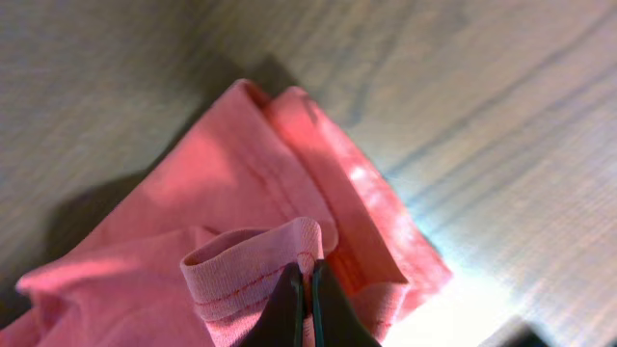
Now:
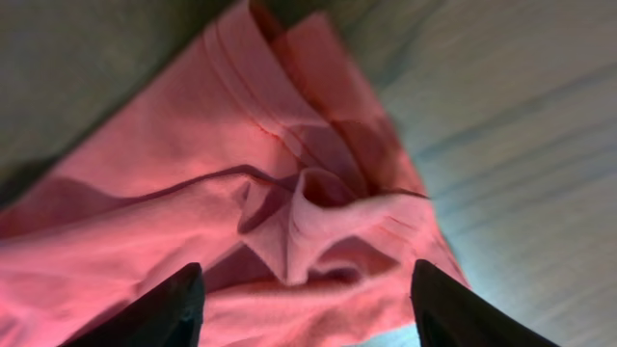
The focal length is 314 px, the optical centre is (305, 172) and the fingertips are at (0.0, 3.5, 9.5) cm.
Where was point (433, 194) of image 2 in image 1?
[406, 201]
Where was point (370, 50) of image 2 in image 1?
[337, 103]
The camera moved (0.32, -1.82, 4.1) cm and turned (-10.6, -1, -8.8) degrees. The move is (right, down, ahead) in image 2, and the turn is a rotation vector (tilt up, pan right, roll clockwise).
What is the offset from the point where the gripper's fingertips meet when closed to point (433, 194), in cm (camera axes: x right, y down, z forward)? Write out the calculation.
Same point in image 1: (406, 201)
Lens distortion: small
With the camera's turn undone = (406, 201) rotated by (10.6, 1, 8.8) degrees = (410, 159)
Disparity in y = 159 − 194 = -35 px
Pixels from centre = 159 − 172 = -13 px
Depth = (focal length × move down − pixels from centre × move ahead) / disparity = (314 × (-1.82) − (-13) × 4.1) / (-35) = (-571.48 − (-53.3)) / (-35) = -518.18 / (-35) = 14.8 cm
Right of the camera = (x − centre x) × depth / focal length = (433 − 305) × 14.8 / 314 = 6.0 cm
Down from the camera = (y − centre y) × depth / focal length = (194 − 172) × 14.8 / 314 = 1.0 cm
Offset = (right, down, depth) − fingertips = (6.0, 1.0, 14.8) − (0.0, 3.5, 9.5) = (6.0, -2.5, 5.3) cm
Between the fingers? no
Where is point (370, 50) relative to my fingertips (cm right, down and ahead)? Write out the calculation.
Same point in image 1: (337, 103)
Lens distortion: small
With the camera's turn undone = (337, 103) rotated by (10.6, 1, 8.8) degrees = (360, 45)
Disparity in x = 360 − 370 = -10 px
Pixels from centre = 360 − 305 = 55 px
Depth = (focal length × move right − pixels from centre × move ahead) / disparity = (314 × 0.32 − 55 × 4.1) / (-10) = (100.48 − 225.5) / (-10) = -125.02 / (-10) = 12.5 cm
Right of the camera = (x − centre x) × depth / focal length = (370 − 305) × 12.5 / 314 = 2.6 cm
Down from the camera = (y − centre y) × depth / focal length = (50 − 172) × 12.5 / 314 = -4.9 cm
Offset = (right, down, depth) − fingertips = (2.6, -4.9, 12.5) − (0.0, 3.5, 9.5) = (2.6, -8.4, 3.0) cm
Between the fingers? no
